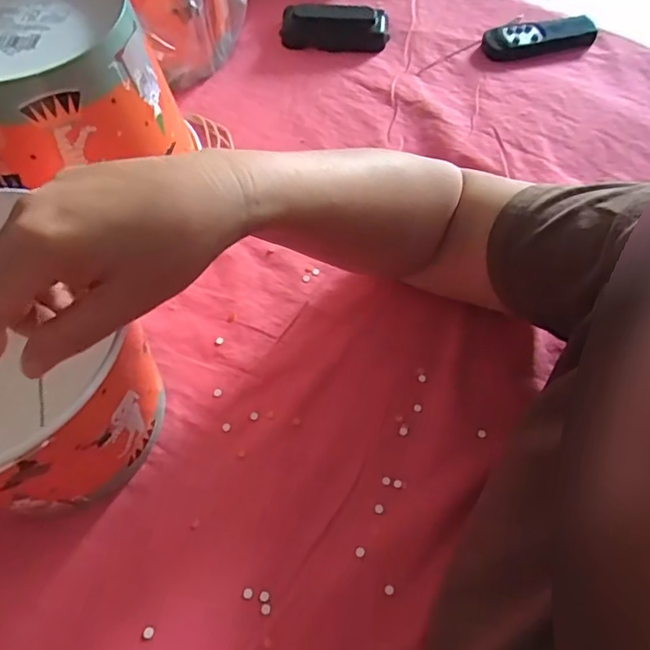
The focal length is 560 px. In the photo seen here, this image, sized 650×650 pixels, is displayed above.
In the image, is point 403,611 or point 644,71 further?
point 644,71

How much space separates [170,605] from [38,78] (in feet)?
1.005

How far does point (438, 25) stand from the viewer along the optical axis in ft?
1.888

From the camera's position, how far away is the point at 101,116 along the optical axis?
0.337m

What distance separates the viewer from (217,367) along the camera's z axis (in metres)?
0.400

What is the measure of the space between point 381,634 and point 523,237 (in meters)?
0.240

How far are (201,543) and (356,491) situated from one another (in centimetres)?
9.8

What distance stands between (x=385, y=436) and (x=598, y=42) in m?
0.470

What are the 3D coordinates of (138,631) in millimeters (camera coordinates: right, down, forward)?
(-104, 171, 325)

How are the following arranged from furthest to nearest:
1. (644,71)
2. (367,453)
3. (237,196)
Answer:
(644,71) > (367,453) > (237,196)

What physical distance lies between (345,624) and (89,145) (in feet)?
1.054

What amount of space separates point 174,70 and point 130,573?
40.6cm

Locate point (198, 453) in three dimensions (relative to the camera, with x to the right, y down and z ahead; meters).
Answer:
(-0.082, 0.084, 0.372)

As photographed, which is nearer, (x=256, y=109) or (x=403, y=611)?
(x=403, y=611)

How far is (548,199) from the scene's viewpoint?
329mm

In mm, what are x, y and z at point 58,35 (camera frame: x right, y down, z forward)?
(-160, -174, 333)

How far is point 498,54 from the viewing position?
1.822 feet

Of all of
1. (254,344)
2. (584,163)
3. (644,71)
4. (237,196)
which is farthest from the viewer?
(644,71)

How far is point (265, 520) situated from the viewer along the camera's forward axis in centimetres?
35.2

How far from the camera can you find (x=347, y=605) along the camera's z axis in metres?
0.330

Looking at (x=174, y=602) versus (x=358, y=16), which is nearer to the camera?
(x=174, y=602)

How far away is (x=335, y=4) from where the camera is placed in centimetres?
56.8

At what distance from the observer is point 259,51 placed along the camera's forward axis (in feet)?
1.887
